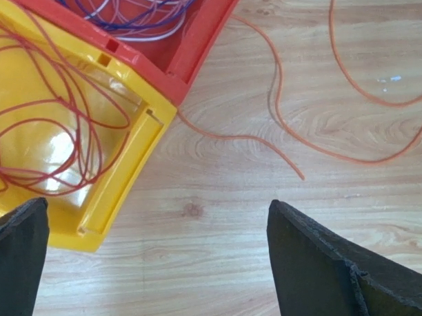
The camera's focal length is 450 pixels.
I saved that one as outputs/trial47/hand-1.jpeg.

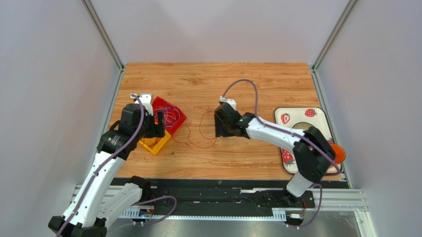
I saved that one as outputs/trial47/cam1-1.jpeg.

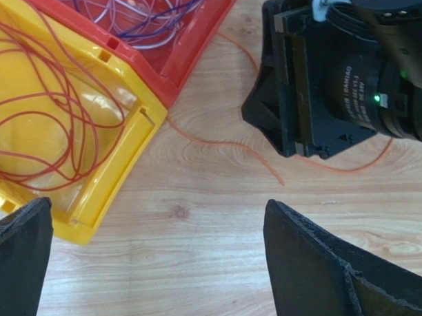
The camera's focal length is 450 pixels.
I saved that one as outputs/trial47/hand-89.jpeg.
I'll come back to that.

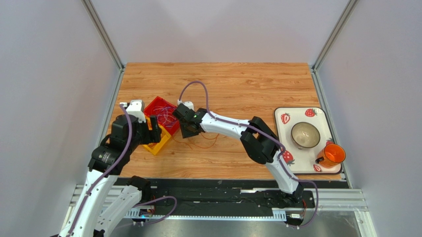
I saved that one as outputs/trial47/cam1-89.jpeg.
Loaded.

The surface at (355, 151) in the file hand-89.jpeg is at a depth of 0.412 metres.
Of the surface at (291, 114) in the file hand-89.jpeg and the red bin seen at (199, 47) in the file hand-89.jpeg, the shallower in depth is the surface at (291, 114) in the file hand-89.jpeg.
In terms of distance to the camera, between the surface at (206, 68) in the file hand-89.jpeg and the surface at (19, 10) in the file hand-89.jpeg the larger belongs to the surface at (206, 68) in the file hand-89.jpeg.
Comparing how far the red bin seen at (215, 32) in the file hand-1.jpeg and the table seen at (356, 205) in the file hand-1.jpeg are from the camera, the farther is the table.
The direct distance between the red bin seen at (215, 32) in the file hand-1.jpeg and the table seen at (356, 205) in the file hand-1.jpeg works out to 0.183 metres.
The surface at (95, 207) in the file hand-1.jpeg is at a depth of 0.297 metres.
